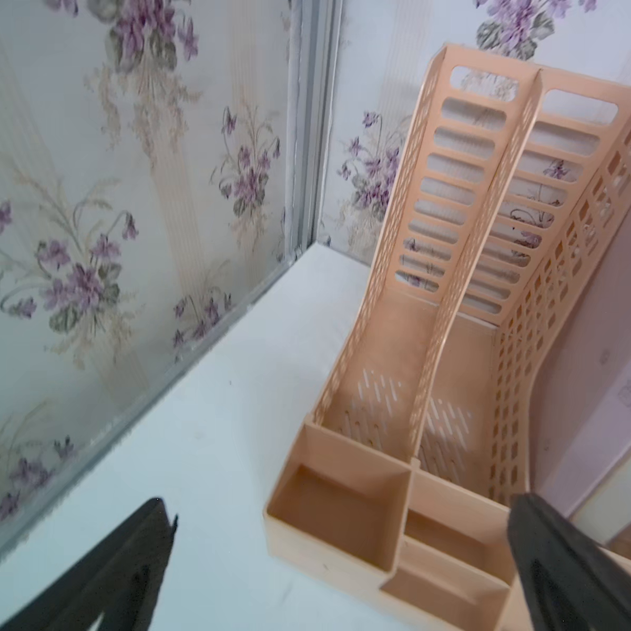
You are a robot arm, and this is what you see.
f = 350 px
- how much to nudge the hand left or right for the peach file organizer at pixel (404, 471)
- Right: 4 cm
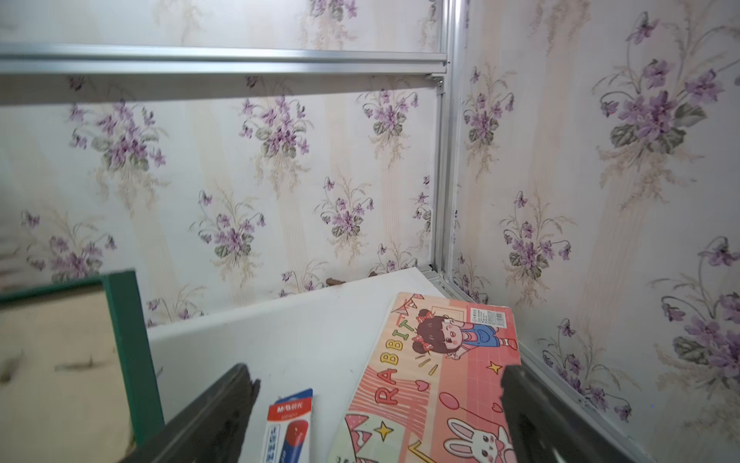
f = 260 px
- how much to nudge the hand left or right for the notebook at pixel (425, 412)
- Right: 6 cm
